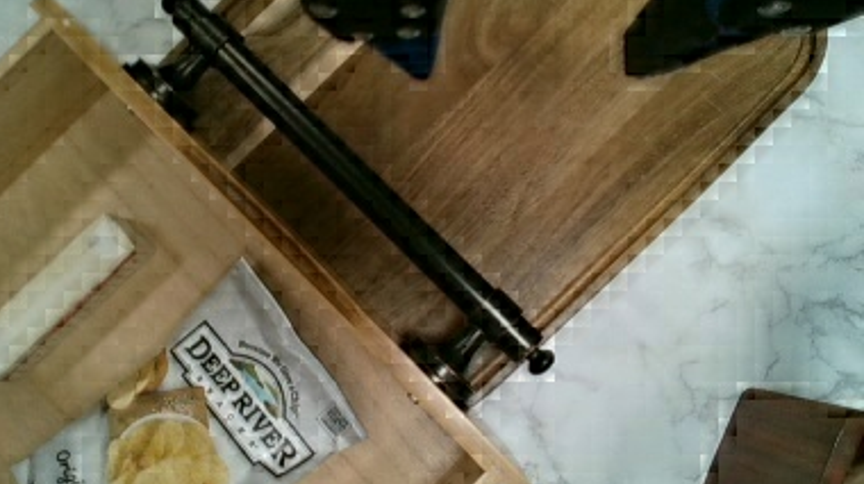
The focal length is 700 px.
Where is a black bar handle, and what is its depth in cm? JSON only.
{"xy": [355, 187], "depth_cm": 38.9}
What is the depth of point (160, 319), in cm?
44.3
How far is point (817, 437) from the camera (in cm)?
34.2
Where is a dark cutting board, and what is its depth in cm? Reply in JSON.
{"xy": [583, 176], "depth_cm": 45.1}
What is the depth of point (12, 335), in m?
0.41
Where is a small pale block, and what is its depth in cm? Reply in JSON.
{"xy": [46, 294], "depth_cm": 41.3}
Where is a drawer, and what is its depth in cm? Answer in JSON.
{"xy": [26, 196], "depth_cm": 45.5}
